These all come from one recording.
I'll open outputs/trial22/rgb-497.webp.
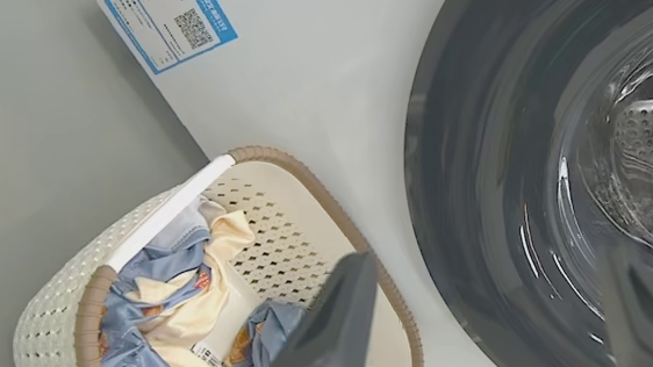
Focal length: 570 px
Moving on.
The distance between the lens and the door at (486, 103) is 352mm.
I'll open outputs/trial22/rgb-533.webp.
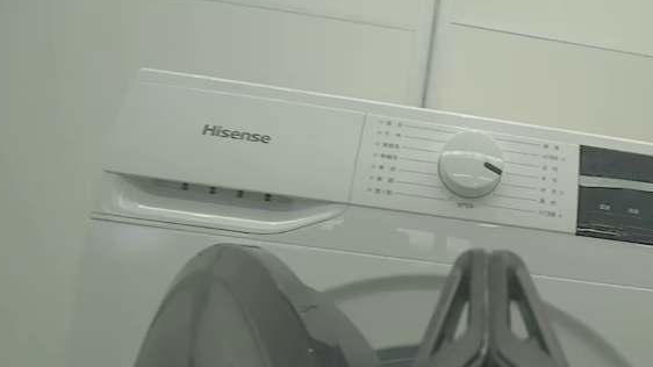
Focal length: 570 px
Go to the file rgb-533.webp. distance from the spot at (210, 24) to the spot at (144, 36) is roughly 116mm
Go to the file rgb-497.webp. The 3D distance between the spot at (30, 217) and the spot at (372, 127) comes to 247mm.
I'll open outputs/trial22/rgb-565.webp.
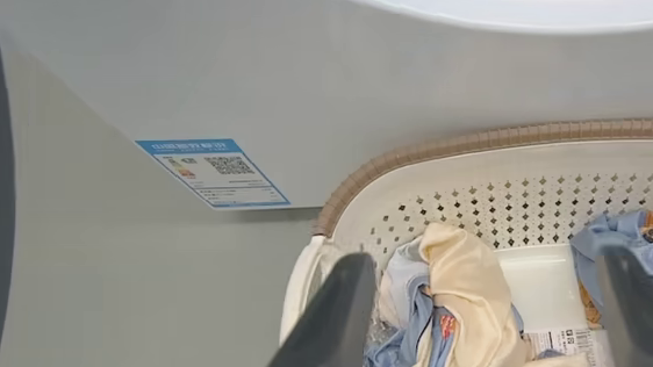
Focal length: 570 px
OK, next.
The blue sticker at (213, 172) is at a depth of 438mm.
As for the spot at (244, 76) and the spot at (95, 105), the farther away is the spot at (95, 105).
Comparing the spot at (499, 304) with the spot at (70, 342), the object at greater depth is the spot at (70, 342).
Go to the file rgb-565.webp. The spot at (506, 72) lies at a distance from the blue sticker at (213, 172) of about 231mm.
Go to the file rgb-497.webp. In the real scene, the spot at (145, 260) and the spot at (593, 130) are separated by 324mm, point to point.
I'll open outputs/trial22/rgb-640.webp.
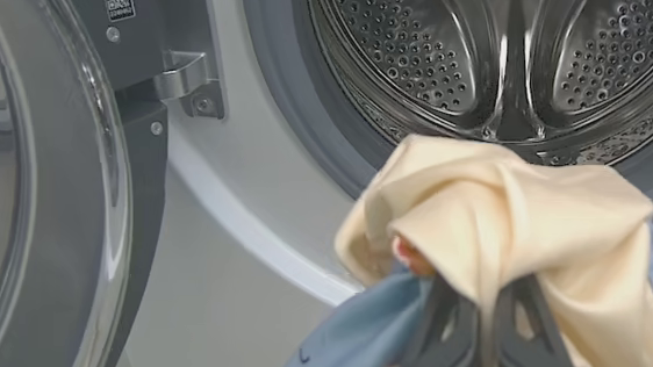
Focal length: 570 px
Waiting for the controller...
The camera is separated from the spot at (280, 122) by 394mm.
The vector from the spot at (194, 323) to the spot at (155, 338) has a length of 41mm.
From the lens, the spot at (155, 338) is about 491mm away.
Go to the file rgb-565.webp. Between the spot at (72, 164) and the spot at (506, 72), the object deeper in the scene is the spot at (72, 164).
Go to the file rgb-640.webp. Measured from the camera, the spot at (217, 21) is 372mm away.
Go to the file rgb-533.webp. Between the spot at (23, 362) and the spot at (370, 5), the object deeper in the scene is the spot at (23, 362).
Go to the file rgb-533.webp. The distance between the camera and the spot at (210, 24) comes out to 1021mm.
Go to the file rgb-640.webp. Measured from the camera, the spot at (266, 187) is 418mm away.
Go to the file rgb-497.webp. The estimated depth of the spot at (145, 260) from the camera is 426mm.
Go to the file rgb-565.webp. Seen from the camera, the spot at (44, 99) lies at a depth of 634mm.
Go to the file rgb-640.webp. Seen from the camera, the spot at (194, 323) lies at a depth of 473mm.
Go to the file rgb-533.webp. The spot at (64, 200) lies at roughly 1091mm from the camera.
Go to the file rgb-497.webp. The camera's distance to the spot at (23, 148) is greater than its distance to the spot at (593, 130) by 84mm.
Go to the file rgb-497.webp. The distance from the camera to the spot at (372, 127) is 436mm.
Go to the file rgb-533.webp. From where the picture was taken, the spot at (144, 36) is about 1055mm away.
